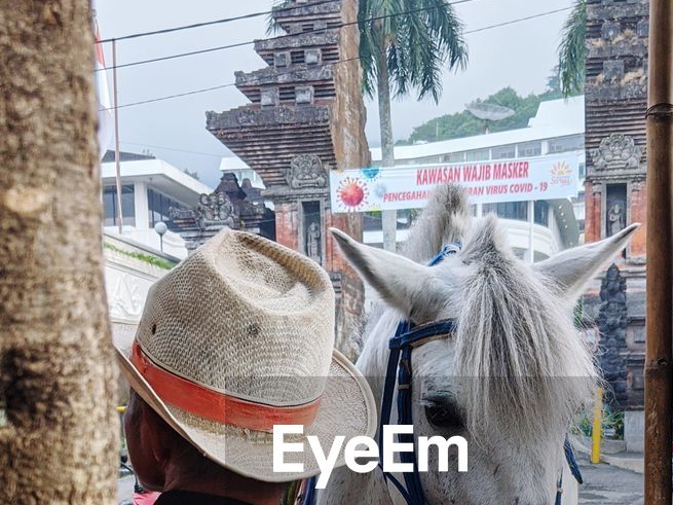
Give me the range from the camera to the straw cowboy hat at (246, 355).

Roughly 192.3 cm.

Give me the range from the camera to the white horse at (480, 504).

Roughly 233.0 cm.

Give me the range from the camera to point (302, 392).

Roughly 195.5 cm.

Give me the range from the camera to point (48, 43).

Roughly 142.8 cm.

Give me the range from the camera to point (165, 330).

Roughly 194.4 cm.

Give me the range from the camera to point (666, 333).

Roughly 221.8 cm.

